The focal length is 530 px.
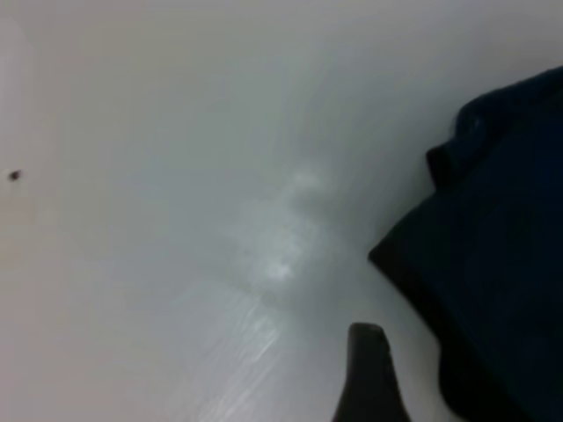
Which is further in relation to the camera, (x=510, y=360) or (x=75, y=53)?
(x=75, y=53)

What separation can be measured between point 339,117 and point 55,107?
0.11 metres

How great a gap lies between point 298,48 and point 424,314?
0.11 m

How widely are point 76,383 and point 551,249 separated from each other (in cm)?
18.5

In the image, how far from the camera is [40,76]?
0.21 metres

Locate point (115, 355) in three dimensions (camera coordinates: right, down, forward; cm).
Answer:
(-6.3, 5.5, 21.1)

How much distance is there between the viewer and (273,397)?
209 millimetres

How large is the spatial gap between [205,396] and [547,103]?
6.67 inches

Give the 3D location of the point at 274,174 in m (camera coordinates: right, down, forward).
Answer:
(-0.001, -0.016, 0.211)

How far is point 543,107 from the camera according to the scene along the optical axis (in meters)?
0.20

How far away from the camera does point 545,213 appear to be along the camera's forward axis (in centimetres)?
19.3

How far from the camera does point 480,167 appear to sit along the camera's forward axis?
193 mm

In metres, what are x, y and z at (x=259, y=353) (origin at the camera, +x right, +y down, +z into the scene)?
(-0.007, 0.054, 0.209)

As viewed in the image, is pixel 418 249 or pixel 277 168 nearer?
pixel 418 249

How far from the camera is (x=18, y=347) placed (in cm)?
21.2

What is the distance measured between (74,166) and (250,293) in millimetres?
86

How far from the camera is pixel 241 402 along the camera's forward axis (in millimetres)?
209

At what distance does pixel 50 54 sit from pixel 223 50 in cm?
6.9

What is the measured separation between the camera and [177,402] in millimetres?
210

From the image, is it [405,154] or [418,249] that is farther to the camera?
[405,154]

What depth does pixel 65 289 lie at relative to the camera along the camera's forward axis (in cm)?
21.2
